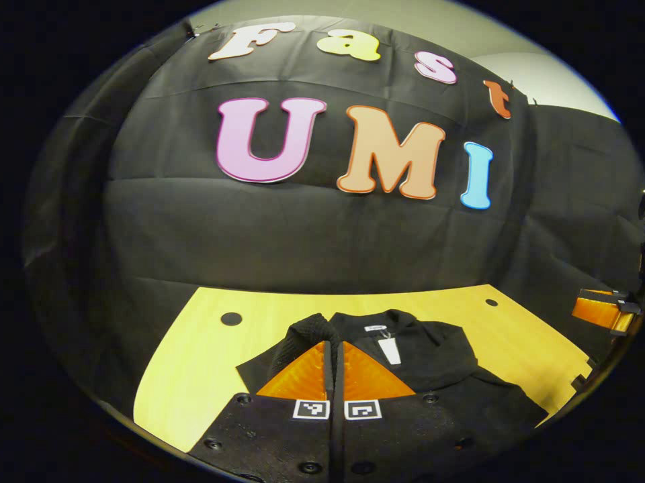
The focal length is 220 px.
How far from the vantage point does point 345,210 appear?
56.9cm

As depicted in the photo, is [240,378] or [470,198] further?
[470,198]

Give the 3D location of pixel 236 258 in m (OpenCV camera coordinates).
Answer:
(-0.247, 0.055, 0.574)

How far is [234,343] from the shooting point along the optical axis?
35.2 centimetres

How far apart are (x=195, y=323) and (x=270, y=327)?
0.178 metres

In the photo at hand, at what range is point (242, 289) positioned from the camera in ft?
1.990

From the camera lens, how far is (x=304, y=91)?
18.34 inches

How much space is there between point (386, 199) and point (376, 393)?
1.858ft

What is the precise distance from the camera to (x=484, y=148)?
534mm

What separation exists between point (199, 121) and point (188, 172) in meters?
0.181

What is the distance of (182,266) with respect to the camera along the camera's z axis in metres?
0.552

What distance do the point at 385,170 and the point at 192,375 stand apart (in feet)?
2.278

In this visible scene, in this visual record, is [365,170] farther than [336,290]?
No

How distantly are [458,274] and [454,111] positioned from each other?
69.9 cm

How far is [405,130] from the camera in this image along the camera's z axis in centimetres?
51.7

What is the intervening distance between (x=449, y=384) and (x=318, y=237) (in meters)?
0.511

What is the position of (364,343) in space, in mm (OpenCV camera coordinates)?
(84, 240, 385)

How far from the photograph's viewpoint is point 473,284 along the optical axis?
28.23 inches

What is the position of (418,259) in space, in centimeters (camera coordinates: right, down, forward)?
(31.9, 6.7, 65.6)

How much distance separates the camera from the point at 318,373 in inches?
3.63

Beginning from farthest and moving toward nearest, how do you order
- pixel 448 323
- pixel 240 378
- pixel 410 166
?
pixel 410 166
pixel 448 323
pixel 240 378

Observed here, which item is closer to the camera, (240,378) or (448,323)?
(240,378)

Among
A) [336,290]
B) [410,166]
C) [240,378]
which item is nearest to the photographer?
[240,378]
